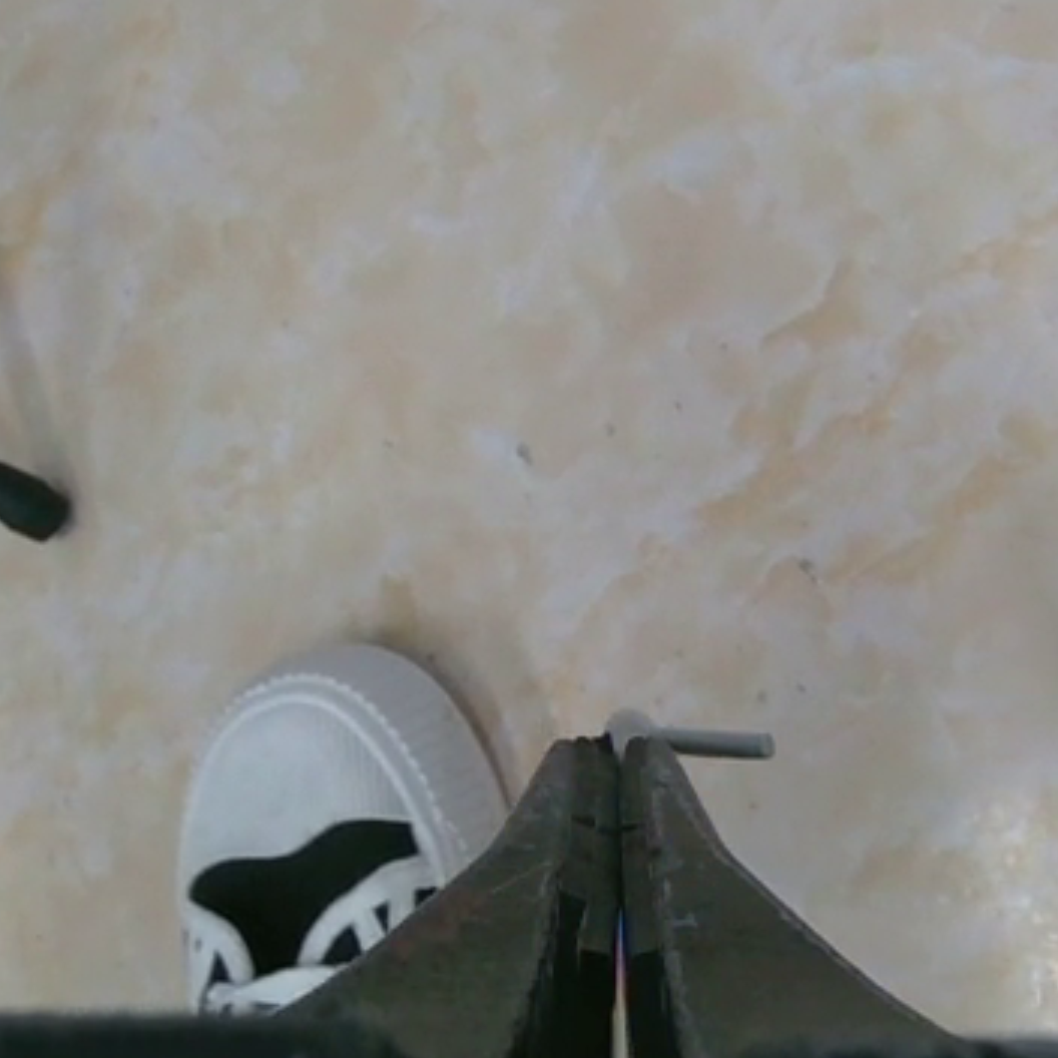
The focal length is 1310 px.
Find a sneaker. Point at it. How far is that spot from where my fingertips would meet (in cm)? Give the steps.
Where the fingertips would meet: at (615, 762), depth ≈ 14.9 cm
Sneaker: at (344, 791), depth ≈ 30.9 cm
Ahead = object depth − fingertip depth = 30.9 − 14.9 = 16.0 cm
Right of the fingertips ≈ -6.9 cm
Down from the fingertips ≈ 2.9 cm
Total distance = √(ahead² + right² + down²) = √(16.0² + (-6.9)² + 2.9²) = 17.7 cm
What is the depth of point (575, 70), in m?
0.343
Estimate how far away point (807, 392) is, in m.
0.310
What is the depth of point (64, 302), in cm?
42.2
